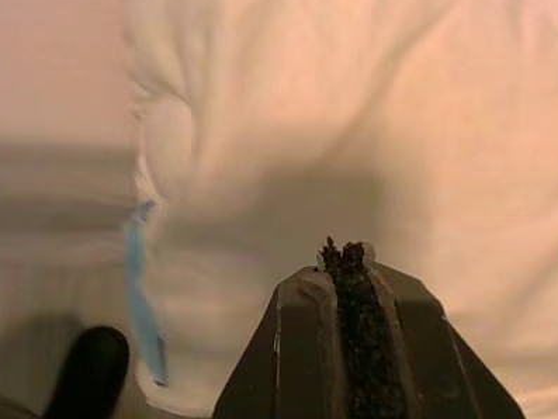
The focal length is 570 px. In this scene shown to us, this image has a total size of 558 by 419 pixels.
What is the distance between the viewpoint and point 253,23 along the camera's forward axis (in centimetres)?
15.7

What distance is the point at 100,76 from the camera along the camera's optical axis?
22.1cm

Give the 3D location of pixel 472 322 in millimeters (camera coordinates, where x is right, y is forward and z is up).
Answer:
(58, 168, -34)

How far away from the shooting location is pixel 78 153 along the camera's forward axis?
0.740ft

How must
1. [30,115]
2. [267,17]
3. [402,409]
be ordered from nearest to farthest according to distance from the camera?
[402,409] < [267,17] < [30,115]

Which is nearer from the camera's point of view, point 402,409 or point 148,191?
point 402,409

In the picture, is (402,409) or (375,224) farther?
(375,224)

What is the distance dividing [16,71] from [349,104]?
0.466 feet

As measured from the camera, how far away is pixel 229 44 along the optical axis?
6.21 inches

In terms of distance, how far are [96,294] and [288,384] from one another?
675 mm

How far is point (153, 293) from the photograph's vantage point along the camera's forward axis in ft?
0.60

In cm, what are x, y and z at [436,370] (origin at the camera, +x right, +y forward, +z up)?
(1.9, 6.9, -2.0)

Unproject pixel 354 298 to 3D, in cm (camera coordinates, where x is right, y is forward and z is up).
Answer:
(1.1, 8.3, -1.3)

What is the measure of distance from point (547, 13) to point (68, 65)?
16.9cm

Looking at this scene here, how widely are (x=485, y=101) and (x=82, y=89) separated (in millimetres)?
148

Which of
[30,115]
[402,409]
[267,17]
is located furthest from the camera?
[30,115]

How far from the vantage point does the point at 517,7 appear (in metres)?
0.16

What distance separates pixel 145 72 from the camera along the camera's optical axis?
7.06 inches

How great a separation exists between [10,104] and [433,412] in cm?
21.2

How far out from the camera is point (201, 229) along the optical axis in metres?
0.17

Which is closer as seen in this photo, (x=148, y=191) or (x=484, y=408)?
(x=484, y=408)

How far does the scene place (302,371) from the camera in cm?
6.9
